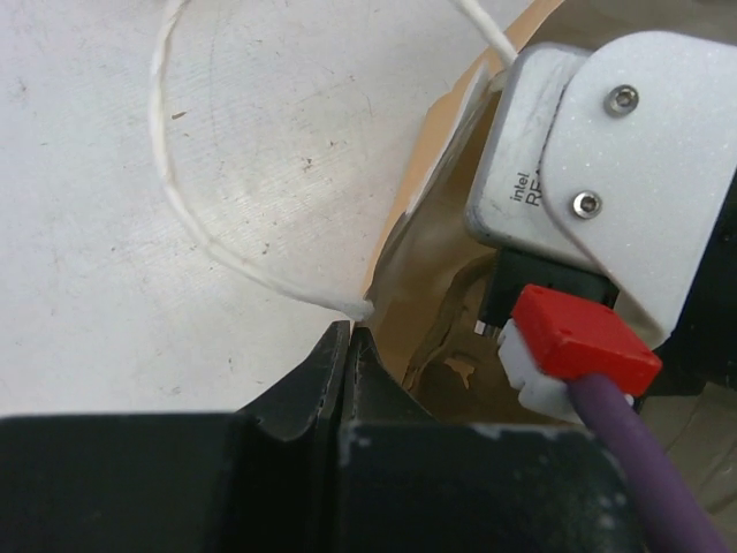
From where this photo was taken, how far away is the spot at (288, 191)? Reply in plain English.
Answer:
0.379m, roughly.
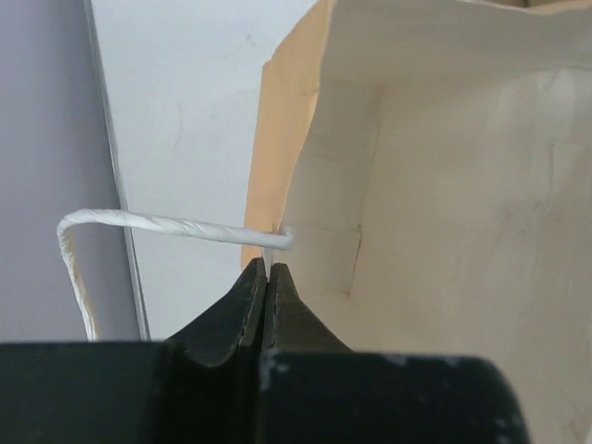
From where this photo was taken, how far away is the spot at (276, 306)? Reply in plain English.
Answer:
0.098m, roughly.
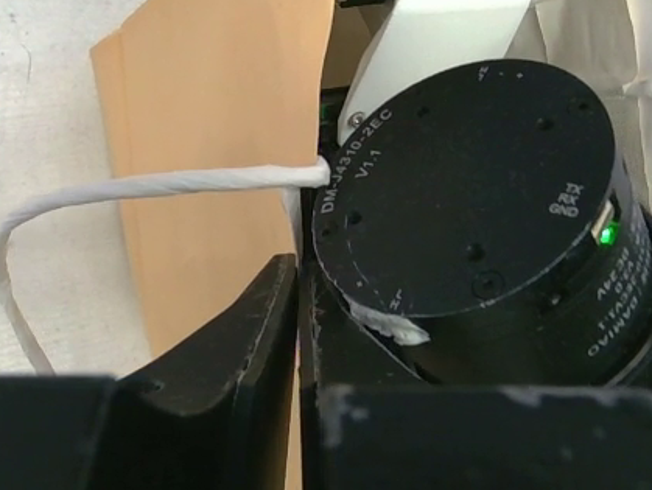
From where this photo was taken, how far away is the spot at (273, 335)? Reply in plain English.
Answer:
0.097m, roughly.
